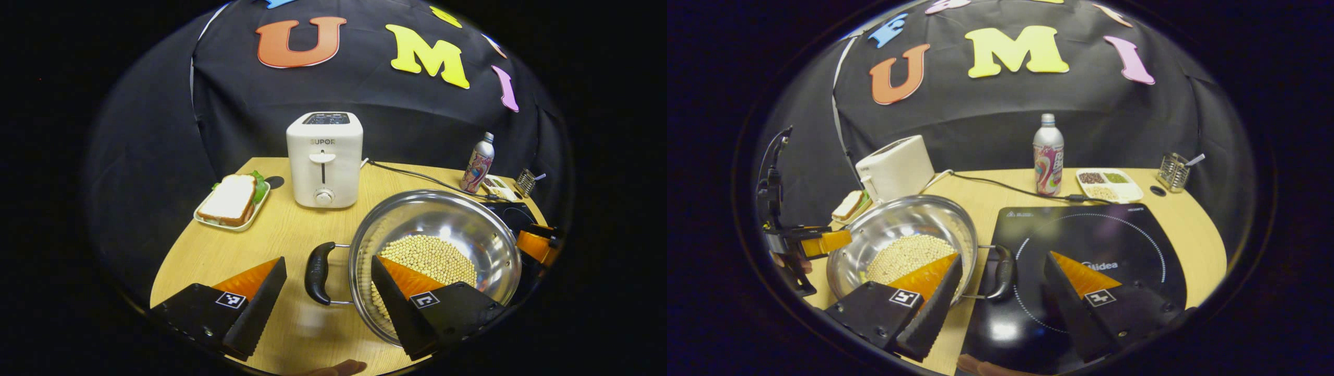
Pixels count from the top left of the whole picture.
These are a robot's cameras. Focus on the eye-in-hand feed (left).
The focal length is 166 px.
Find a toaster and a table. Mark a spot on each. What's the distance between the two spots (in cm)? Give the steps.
Toaster: pixel (324, 156), depth ≈ 23.0 cm
Table: pixel (271, 240), depth ≈ 23.9 cm
Gap across the image ≈ 16.6 cm
Depth gap = 23.9 - 23.0 = 0.9 cm
Total distance = √(gap across the image² + depth gap²) = √(16.6² + 0.9²) = 16.6 cm
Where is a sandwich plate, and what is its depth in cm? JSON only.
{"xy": [231, 201], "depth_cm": 25.9}
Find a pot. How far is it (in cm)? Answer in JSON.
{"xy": [435, 255], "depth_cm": 20.1}
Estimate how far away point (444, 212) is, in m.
0.231
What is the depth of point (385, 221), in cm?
21.6
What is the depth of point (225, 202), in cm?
25.6
